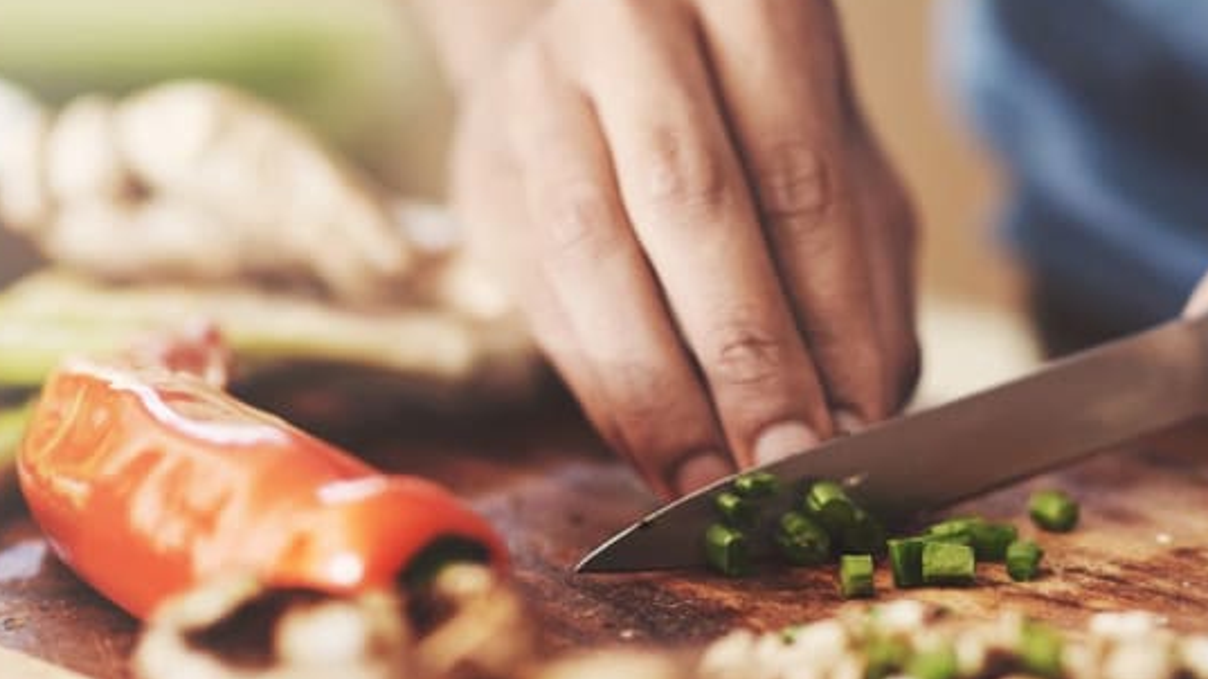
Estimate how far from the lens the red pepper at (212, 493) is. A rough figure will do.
About 55 centimetres.
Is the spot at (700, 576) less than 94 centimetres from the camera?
Yep.
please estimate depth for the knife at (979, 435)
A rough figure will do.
About 60 centimetres.
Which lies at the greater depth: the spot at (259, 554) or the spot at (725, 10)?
The spot at (725, 10).
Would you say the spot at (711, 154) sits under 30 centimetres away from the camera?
Nope.
